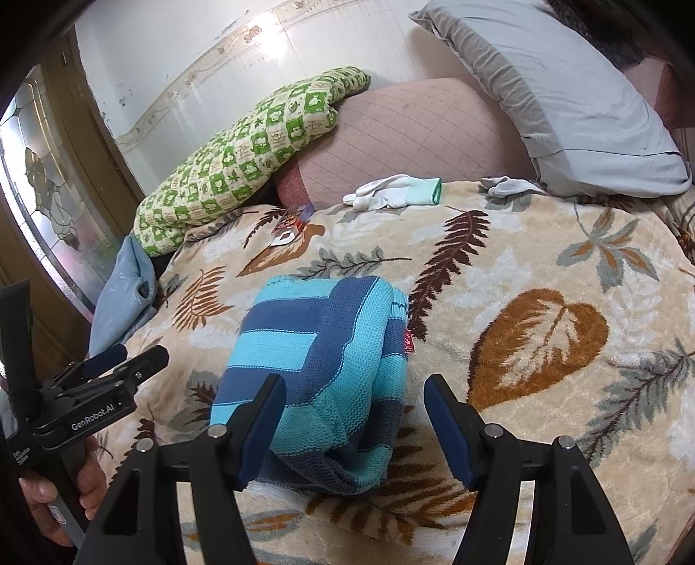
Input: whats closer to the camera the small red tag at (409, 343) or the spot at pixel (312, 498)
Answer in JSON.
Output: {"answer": "spot at pixel (312, 498)"}
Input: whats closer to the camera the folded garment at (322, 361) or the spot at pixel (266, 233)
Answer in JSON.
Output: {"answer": "folded garment at (322, 361)"}
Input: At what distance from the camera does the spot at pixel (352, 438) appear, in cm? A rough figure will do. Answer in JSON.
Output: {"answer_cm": 15}
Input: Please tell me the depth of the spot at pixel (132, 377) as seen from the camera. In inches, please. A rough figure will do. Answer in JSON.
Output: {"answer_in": 5}
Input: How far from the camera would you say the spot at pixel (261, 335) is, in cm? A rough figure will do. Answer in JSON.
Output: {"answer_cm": 22}
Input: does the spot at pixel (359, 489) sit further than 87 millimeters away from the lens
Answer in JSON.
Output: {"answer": true}
